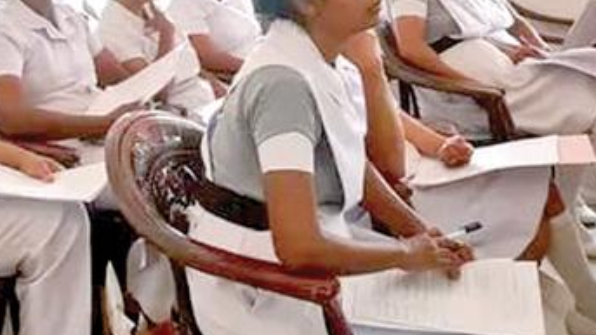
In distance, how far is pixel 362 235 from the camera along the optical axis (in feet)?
6.78

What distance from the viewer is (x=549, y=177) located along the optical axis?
2.34 m

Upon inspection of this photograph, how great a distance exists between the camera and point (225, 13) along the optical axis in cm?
439

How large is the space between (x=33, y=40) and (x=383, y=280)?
1.43 meters

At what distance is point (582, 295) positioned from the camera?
9.31 feet

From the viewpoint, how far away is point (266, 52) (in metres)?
1.90

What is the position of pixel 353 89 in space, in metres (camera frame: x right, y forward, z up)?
(0.09, 2.06, 0.13)

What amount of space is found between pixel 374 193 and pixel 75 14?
1.32 m

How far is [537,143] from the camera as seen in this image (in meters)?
2.42

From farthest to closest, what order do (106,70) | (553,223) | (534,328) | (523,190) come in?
(106,70), (553,223), (523,190), (534,328)

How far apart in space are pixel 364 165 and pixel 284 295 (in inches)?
13.7

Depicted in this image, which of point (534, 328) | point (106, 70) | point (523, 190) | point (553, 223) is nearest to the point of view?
point (534, 328)

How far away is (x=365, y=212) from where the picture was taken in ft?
7.31

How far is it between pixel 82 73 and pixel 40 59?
0.54 feet

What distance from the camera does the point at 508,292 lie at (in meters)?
1.83

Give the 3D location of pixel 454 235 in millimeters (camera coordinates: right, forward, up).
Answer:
(272, 2150, -118)

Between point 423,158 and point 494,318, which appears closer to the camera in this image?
point 494,318

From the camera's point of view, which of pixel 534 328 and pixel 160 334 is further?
pixel 160 334

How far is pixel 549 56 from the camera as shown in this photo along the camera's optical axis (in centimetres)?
385

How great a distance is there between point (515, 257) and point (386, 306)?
53 centimetres

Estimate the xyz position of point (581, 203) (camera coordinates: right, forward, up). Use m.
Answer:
(0.97, 4.25, -0.12)

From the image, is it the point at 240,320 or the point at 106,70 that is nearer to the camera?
the point at 240,320

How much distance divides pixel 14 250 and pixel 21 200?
0.10 m
